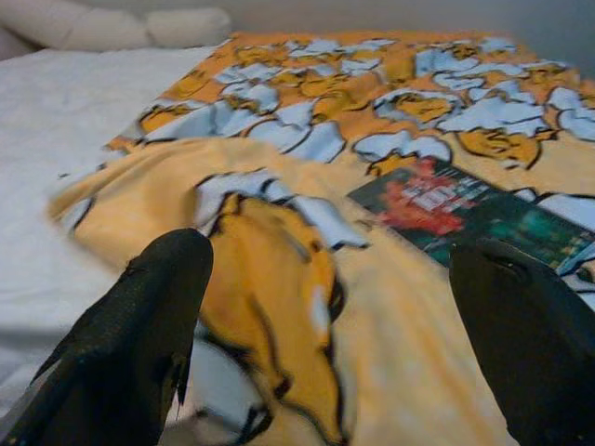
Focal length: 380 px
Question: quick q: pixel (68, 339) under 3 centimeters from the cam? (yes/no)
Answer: No.

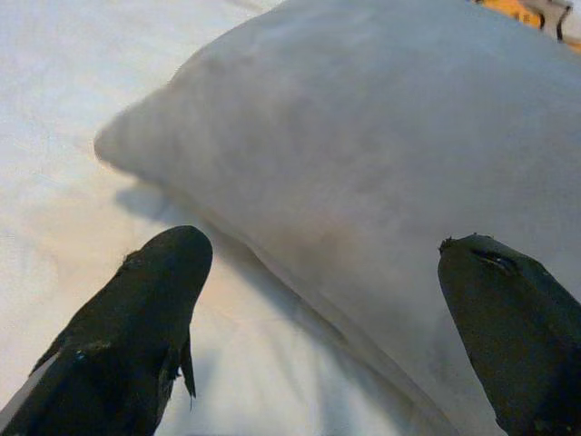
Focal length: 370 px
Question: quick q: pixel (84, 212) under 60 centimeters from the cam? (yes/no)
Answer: Yes.

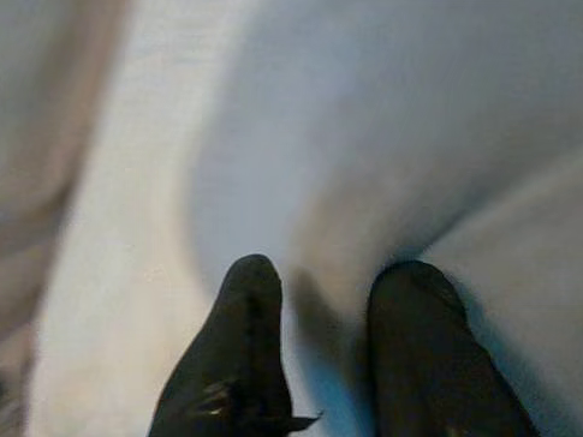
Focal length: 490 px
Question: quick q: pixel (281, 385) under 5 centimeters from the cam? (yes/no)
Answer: No.

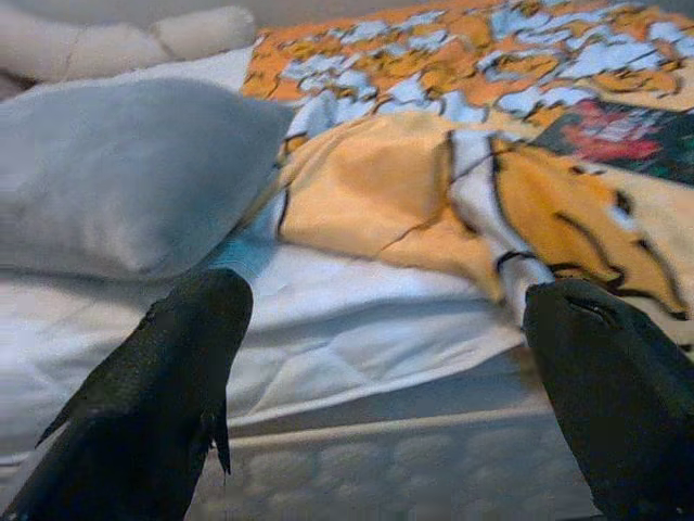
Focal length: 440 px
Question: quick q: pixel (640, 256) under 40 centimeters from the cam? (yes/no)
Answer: Yes.

